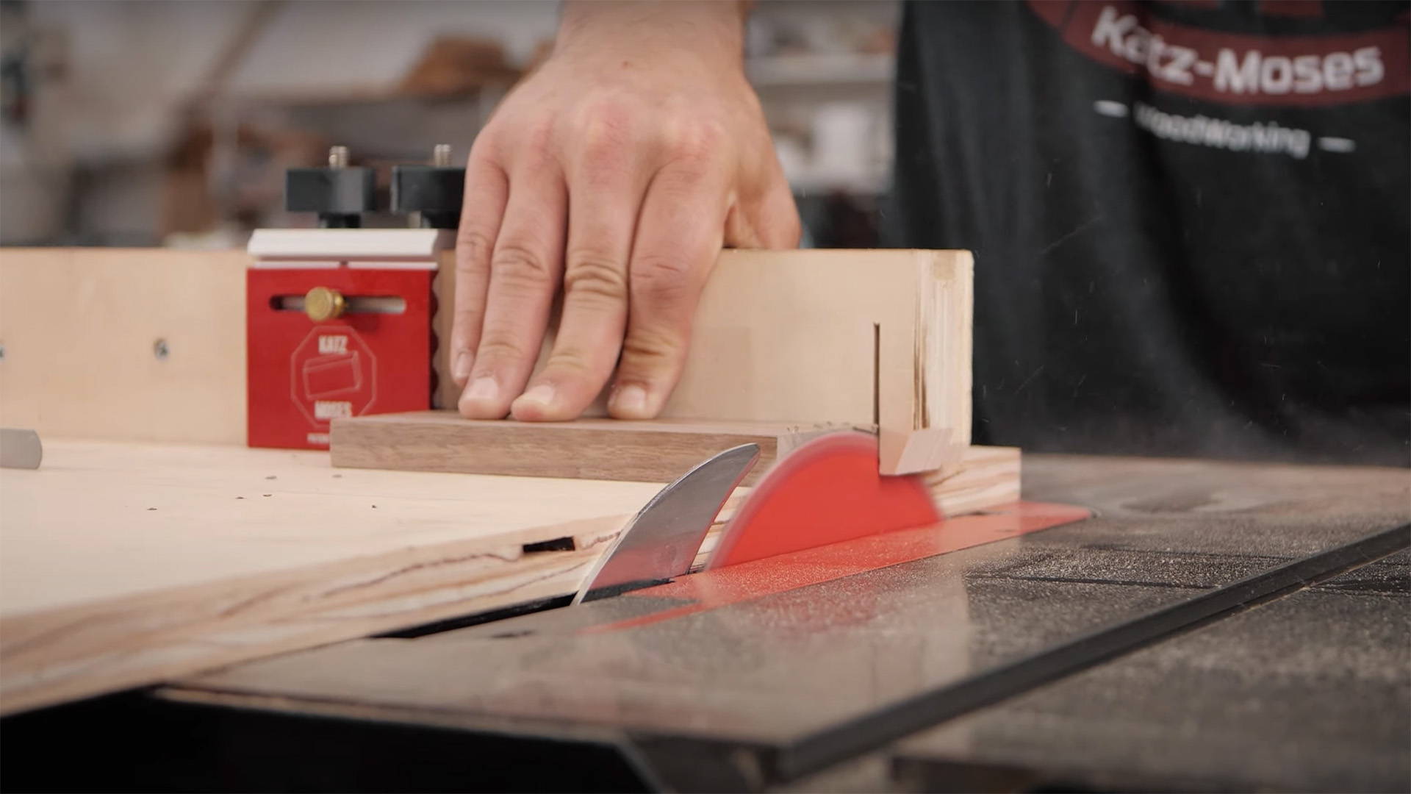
What is the depth value of the black knob at (x=332, y=191) (millimeters)?
Answer: 898
Which one is farther, camera-wise: the spot at pixel (x=128, y=612) or the spot at pixel (x=834, y=295)?
Answer: spot at pixel (x=834, y=295)
is the circular saw blade at (x=821, y=502) closer than 2000 millimeters to the camera
Answer: yep
How far apart are the circular saw blade at (x=821, y=502) and the spot at pixel (x=949, y=409) in real space, point to point (millimeters)?
Answer: 109
